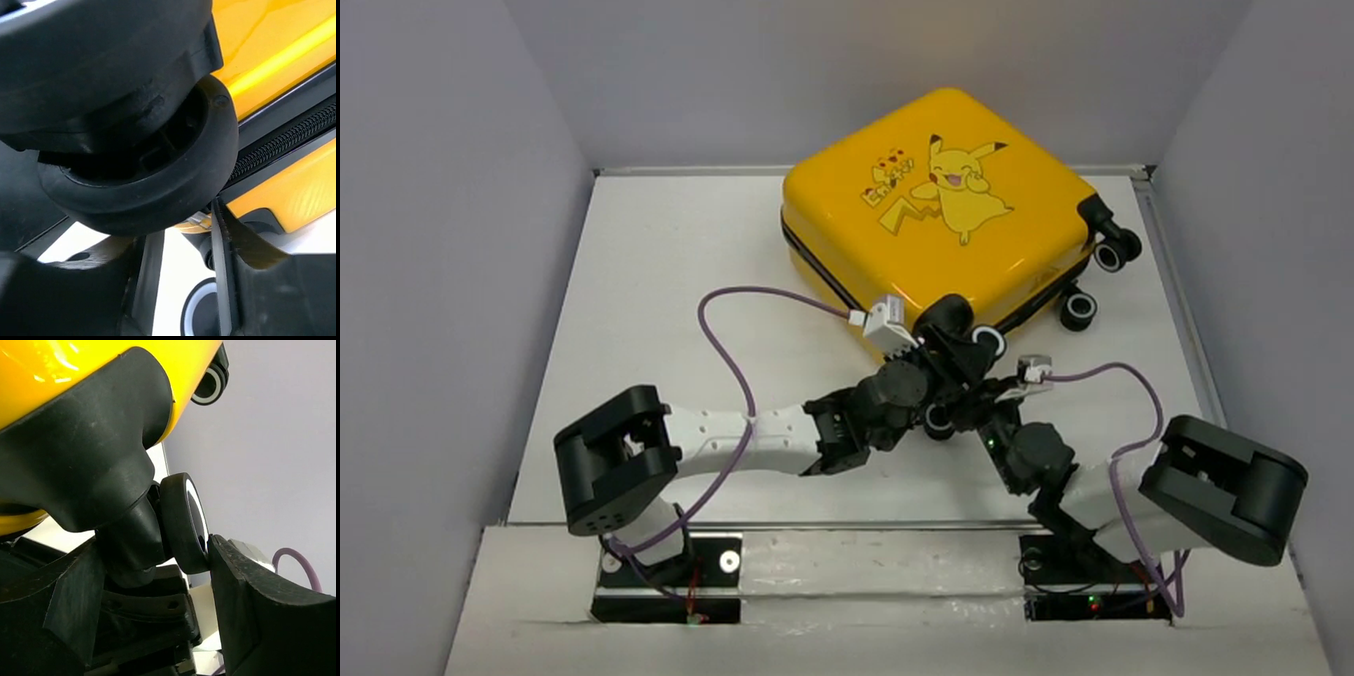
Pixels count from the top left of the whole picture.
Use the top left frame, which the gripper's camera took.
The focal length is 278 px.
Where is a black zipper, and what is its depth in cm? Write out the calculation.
Location: (323, 115)
Edges: (316, 106), (329, 128)
Apparent size = √((329 − 316)² + (128 − 106)²) = 26 px
True size ≈ 1.5 cm
Depth = focal length × true size ÷ apparent size = 278 × 1.5 ÷ 26 = 16.0 cm
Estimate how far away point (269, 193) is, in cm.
17.6
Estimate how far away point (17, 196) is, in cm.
8.4
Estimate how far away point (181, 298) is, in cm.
24.2
